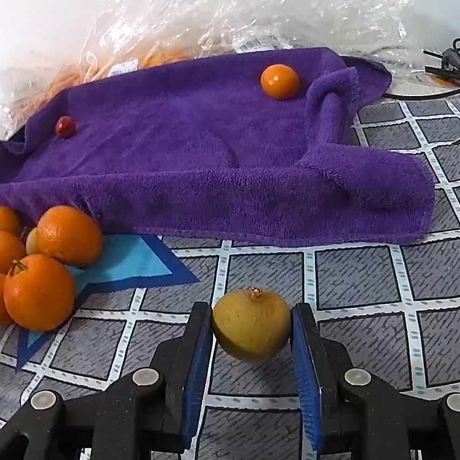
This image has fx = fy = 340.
Question: Suppose the yellow-brown round fruit at (252, 320) is pushed on its right side, camera view. Does it slide toward the small red fruit at (65, 128)?
Answer: yes

Question: Split the photo with one vertical cut so the small red fruit at (65, 128) and the yellow-brown round fruit at (252, 320) land in different parts: is the yellow-brown round fruit at (252, 320) in the left or right part?
Answer: right

Question: If someone denied that the yellow-brown round fruit at (252, 320) is farther from the camera than the small red fruit at (65, 128), would they be wrong or right?
Answer: right

